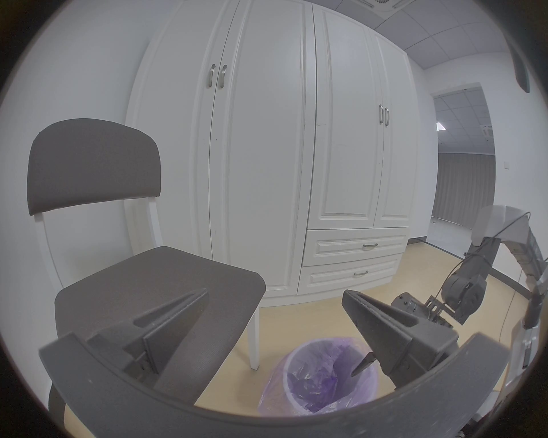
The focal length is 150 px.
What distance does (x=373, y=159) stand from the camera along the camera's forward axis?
0.61 m

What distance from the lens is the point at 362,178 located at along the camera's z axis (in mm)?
619

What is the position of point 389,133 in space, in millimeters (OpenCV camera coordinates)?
(610, -452, 587)

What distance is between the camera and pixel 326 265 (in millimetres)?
704

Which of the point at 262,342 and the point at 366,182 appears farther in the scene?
the point at 366,182

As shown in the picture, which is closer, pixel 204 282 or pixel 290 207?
pixel 204 282

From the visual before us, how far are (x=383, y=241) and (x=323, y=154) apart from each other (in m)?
0.62

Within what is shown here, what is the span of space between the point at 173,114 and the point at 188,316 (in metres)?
0.66

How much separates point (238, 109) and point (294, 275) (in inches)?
29.66

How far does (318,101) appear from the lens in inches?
19.51

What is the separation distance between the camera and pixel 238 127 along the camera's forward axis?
479 millimetres

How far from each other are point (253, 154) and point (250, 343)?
622 millimetres

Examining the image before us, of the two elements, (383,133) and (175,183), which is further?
(383,133)

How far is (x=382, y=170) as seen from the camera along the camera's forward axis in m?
0.63

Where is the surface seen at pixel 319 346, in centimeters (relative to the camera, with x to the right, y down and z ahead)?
(12.5, 34.7, 31.5)

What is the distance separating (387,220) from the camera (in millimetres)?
716

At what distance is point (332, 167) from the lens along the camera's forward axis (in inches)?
22.85

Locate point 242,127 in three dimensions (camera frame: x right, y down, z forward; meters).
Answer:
(-0.113, -0.335, 0.482)

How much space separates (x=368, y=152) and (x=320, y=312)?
0.84 metres

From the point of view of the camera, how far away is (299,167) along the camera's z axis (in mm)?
557

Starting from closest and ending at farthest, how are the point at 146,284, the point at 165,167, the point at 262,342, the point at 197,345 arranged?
1. the point at 197,345
2. the point at 146,284
3. the point at 165,167
4. the point at 262,342

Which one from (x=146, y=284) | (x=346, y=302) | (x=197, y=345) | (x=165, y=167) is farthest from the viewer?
(x=165, y=167)

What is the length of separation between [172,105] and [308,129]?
1.781 feet
